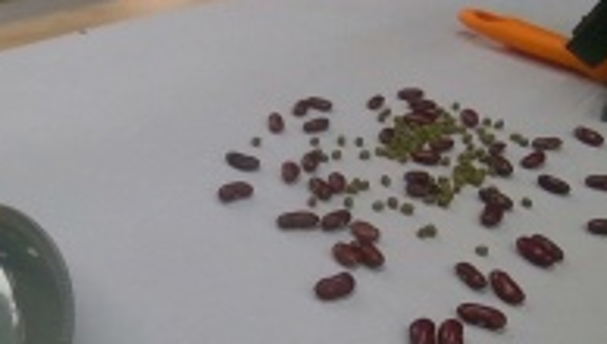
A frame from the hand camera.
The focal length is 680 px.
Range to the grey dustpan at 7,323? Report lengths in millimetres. 222 mm.
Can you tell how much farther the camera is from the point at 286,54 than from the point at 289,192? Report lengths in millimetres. 148 mm.
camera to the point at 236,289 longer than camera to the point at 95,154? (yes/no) No.
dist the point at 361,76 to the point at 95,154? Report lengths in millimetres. 183 mm.
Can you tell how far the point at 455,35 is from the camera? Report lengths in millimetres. 517 mm.
